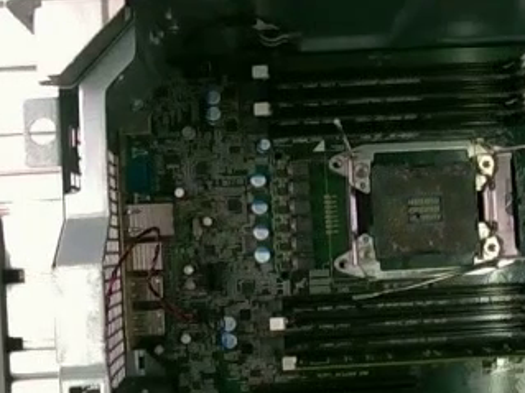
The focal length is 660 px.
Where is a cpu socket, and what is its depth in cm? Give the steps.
Position in the image: (432, 203)
Endpoints: (350, 213), (513, 205)
Apparent span = sqrt((513 - 350)^2 + (213 - 205)^2) = 163 px
Physical span ≈ 8.9 cm
Distance from the camera = focal length * physical span / apparent span = 660 * 8.9 / 163 = 36.0 cm
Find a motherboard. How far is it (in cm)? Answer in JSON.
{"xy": [399, 260], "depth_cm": 36.2}
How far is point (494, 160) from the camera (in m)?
0.360
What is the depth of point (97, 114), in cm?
22.8
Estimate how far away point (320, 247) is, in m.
0.362
